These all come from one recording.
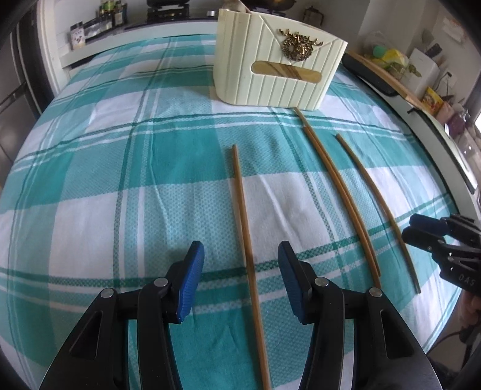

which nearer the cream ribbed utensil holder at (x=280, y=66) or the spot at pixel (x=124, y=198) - The spot at pixel (x=124, y=198)
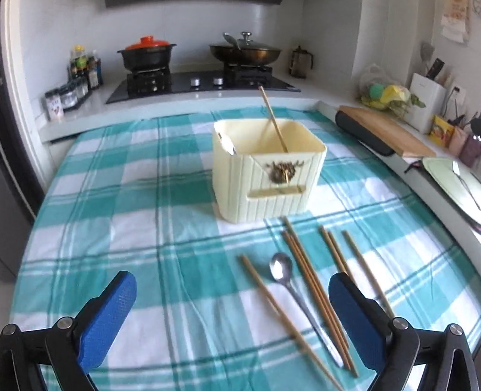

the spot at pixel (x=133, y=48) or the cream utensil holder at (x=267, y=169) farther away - The spot at pixel (x=133, y=48)
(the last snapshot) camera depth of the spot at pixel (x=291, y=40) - 1.118m
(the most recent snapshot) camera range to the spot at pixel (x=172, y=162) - 0.487m
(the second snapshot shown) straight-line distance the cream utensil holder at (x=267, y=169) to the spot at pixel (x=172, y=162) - 0.259m
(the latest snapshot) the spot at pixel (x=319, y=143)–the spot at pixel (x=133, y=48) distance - 0.788m
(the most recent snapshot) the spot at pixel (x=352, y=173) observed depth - 0.508m
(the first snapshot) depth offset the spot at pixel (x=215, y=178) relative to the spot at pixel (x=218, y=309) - 0.054m
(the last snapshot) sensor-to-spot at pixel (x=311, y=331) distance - 0.235m
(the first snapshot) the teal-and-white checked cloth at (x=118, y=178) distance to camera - 0.146m
